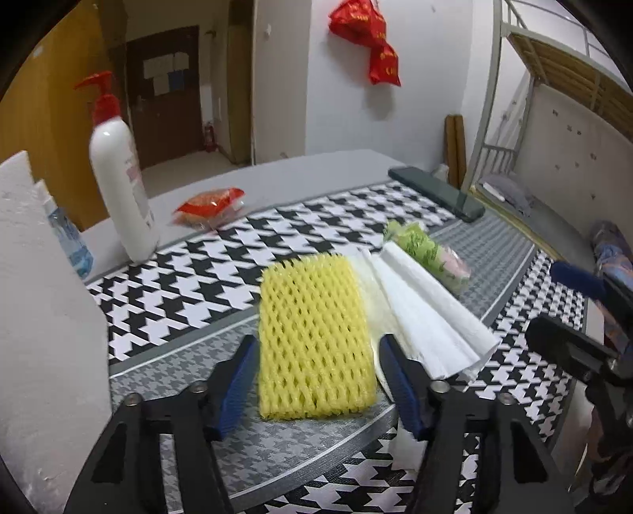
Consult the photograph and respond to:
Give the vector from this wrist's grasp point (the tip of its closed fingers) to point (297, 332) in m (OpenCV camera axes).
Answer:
(-0.012, 0.000, 0.012)

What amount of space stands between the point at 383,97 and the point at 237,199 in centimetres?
144.7

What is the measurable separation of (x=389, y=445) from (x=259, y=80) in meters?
1.951

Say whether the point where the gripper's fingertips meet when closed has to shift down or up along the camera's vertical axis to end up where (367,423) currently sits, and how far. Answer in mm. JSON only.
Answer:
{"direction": "down", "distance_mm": 51}

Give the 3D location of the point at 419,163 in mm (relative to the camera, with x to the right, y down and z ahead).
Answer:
(835, -920, 1736)

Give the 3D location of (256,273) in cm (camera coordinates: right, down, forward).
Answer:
(-5.3, -0.1, 20.2)

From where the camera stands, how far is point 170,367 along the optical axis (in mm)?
135

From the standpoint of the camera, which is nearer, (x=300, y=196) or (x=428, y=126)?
(x=300, y=196)

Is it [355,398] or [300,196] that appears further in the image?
[300,196]

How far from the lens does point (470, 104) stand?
1454 mm

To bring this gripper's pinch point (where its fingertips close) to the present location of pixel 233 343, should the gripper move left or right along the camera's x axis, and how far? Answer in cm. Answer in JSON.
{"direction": "left", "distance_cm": 5.7}

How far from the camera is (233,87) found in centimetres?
181.2

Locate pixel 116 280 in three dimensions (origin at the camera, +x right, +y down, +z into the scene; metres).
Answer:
(-0.207, 0.005, 0.186)

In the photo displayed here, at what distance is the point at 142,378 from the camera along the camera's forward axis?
0.410 feet

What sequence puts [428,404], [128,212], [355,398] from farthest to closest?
[128,212] → [355,398] → [428,404]

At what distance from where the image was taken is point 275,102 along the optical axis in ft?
4.032

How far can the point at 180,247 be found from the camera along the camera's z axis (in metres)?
0.224

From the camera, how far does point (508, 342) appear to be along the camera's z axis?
0.512 feet

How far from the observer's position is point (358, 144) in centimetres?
133.0

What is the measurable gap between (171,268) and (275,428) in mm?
171

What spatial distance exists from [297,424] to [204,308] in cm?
11.0

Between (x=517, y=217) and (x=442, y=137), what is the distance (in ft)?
3.772

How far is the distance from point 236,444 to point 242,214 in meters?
0.235

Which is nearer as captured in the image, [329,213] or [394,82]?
[329,213]

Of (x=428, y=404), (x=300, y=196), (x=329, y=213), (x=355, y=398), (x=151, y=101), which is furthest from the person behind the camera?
(x=151, y=101)

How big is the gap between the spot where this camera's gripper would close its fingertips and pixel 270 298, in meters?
0.051

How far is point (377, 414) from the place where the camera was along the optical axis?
0.407 feet
